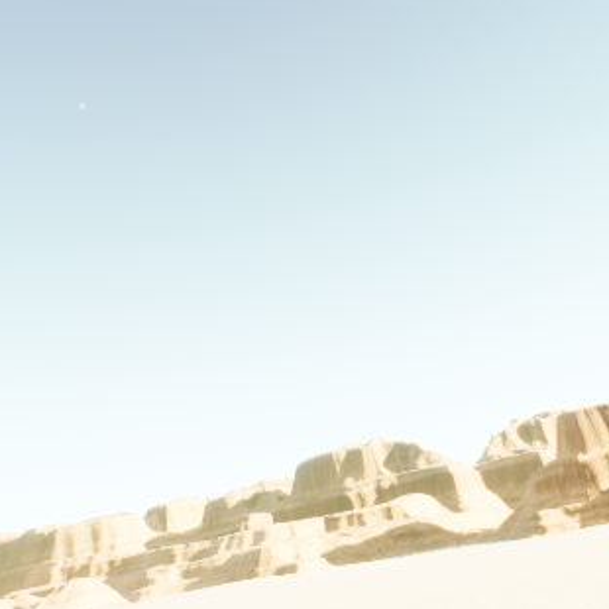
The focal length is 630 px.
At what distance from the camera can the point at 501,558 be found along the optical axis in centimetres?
4792

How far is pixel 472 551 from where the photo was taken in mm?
71892

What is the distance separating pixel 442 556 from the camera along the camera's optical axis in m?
71.4

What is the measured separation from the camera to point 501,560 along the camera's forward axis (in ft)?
149

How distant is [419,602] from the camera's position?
1024 inches

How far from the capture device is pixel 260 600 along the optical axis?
47758 mm

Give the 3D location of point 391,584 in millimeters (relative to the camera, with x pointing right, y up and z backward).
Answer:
(5488, -18346, -40032)

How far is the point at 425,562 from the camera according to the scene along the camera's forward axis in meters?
64.9

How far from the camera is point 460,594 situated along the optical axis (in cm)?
2643

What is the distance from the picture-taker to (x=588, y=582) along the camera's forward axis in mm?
23009
